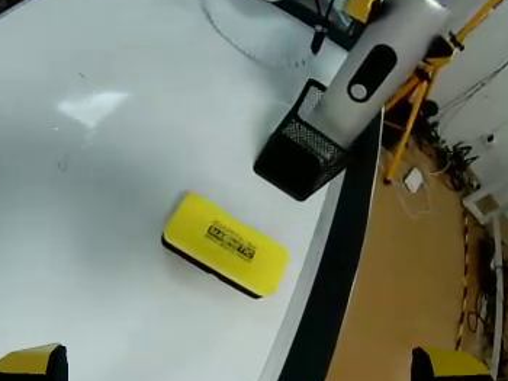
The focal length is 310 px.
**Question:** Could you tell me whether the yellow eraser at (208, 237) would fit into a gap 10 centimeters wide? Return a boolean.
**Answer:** True

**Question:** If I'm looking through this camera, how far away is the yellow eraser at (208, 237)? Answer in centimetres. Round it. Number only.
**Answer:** 26

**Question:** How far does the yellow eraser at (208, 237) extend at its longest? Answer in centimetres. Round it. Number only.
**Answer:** 11

